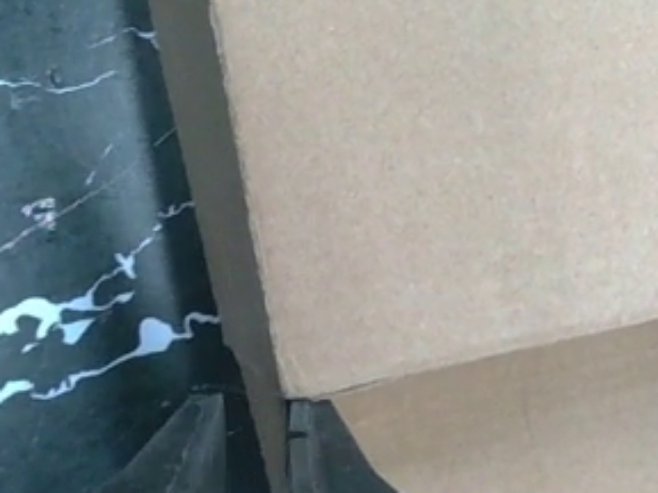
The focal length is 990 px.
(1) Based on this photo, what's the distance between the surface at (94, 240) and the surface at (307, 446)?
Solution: roughly 9.0 cm
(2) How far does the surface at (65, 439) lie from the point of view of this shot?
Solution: roughly 19.2 cm
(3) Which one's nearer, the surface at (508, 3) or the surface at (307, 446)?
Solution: the surface at (307, 446)
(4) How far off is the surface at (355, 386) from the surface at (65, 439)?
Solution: roughly 7.8 cm
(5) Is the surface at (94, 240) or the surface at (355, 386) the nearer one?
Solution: the surface at (355, 386)
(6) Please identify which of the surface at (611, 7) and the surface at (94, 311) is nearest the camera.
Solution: the surface at (611, 7)
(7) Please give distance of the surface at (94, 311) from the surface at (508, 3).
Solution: roughly 9.9 cm
